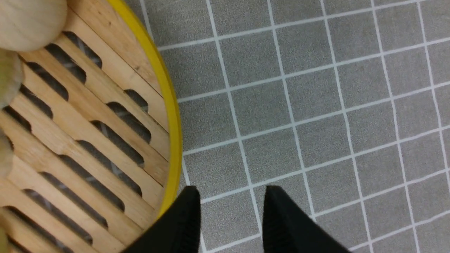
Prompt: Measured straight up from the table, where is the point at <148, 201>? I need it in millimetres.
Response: 28 mm

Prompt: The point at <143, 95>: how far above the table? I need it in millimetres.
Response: 26 mm

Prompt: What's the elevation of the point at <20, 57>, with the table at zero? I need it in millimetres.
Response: 23 mm

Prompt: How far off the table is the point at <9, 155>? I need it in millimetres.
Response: 28 mm

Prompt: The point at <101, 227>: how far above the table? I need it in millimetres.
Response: 26 mm

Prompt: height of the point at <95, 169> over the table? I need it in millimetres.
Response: 25 mm

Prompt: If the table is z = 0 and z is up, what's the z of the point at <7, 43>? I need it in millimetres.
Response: 51 mm

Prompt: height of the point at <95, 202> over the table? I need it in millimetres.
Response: 26 mm

